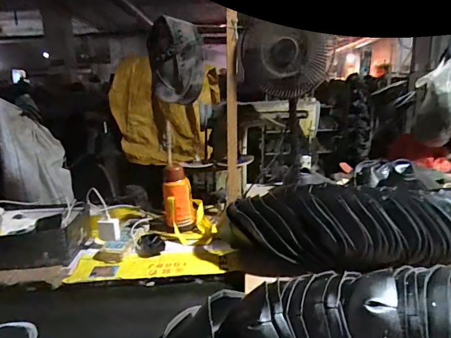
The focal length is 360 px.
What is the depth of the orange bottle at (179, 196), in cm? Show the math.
Endpoints: (173, 164), (182, 229)
True size ≈ 20.6 cm
Apparent size = √((182 − 173)² + (229 − 164)²) = 66 px
Depth = focal length × true size ÷ apparent size = 360 × 20.6 ÷ 66 = 112.4 cm
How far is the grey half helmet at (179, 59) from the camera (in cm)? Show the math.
Endpoints: (173, 17), (178, 104)
True size ≈ 27.9 cm
Apparent size = √((178 − 173)² + (104 − 17)²) = 87 px
Depth = focal length × true size ÷ apparent size = 360 × 27.9 ÷ 87 = 115.4 cm
